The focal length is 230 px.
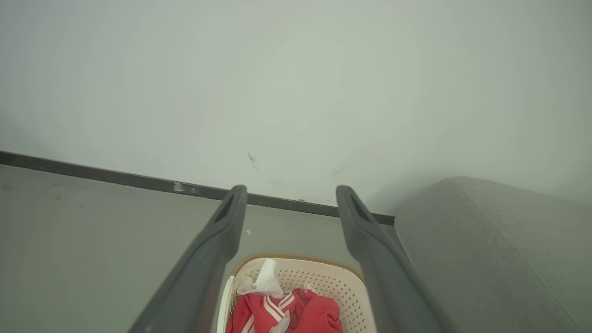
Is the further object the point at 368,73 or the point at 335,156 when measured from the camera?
the point at 335,156

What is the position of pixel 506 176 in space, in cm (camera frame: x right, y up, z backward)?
(71.6, -5.5, -74.3)

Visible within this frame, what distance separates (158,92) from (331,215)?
0.625m

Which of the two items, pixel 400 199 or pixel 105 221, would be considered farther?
pixel 400 199

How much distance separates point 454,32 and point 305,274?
61.0 cm

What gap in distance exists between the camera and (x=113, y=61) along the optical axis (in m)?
0.457

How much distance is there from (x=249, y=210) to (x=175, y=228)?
0.208m

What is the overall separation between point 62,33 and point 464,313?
973mm

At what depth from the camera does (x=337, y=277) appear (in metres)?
0.483

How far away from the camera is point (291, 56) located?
1.577ft

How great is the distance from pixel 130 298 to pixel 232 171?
359 mm

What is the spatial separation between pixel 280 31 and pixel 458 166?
661 millimetres

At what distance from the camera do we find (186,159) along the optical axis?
61.8 cm

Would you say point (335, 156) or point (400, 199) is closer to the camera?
point (335, 156)

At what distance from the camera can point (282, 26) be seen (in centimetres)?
44.6

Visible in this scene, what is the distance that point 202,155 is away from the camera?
0.613 meters

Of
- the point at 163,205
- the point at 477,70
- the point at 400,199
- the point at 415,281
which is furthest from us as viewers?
the point at 400,199

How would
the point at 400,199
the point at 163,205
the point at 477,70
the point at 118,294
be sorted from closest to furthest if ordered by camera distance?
the point at 118,294 → the point at 477,70 → the point at 163,205 → the point at 400,199

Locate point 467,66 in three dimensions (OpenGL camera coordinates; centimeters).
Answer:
(40.1, 22.1, -51.4)

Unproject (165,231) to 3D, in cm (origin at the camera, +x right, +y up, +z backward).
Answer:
(-32.4, -17.8, -55.4)

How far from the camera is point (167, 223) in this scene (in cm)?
57.3

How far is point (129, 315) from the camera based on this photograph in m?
0.402

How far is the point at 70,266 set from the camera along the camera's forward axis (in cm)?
42.5
